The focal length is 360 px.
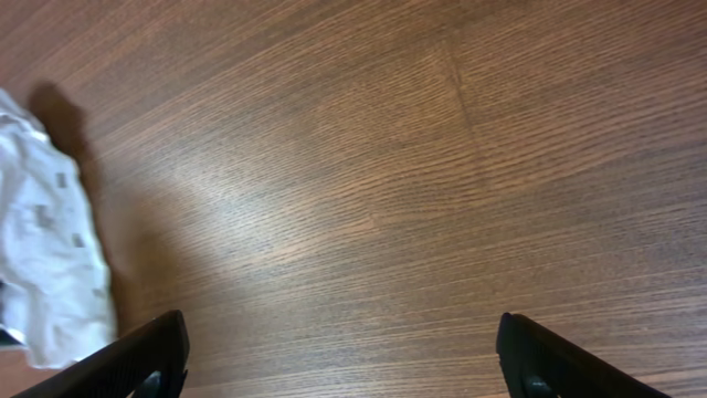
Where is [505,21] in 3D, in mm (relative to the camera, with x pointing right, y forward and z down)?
(91, 208, -103)

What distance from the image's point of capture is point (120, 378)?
67mm

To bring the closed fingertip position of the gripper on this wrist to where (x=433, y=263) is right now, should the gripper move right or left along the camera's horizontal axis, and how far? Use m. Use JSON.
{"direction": "right", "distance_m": 0.054}

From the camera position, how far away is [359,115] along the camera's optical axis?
23.9 cm

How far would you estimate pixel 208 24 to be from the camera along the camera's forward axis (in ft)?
0.887

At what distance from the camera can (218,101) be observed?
0.895ft

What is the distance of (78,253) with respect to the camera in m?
0.328

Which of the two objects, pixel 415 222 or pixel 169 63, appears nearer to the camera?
pixel 415 222

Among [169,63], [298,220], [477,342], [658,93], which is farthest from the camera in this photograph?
[169,63]

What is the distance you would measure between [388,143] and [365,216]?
51 mm

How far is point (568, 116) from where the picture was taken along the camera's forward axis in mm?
201

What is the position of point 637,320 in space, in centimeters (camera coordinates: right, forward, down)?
(16.1, 19.9, 6.8)

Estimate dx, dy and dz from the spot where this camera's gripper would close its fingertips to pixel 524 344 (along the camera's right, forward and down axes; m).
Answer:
(0.040, -0.012, -0.001)

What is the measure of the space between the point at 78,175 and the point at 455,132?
332 millimetres

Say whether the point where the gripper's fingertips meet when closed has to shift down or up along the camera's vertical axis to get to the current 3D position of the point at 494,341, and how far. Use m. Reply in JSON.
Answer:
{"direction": "down", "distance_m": 0.055}

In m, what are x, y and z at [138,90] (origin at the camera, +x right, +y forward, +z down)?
(-0.176, 0.296, -0.090)

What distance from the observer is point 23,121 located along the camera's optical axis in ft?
1.094

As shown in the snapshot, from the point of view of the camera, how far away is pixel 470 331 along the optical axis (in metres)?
0.228

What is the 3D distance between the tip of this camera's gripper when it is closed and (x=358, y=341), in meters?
0.171

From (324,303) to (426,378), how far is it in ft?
0.281

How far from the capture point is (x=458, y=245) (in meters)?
0.226

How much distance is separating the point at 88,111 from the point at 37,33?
0.095 meters

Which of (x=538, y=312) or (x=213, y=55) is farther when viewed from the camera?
(x=213, y=55)

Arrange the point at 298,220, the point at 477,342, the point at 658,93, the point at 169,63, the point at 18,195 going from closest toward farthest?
the point at 658,93, the point at 477,342, the point at 298,220, the point at 169,63, the point at 18,195

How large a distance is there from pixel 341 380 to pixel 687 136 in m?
0.256

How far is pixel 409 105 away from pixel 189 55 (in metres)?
0.178

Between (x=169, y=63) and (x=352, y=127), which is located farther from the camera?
(x=169, y=63)
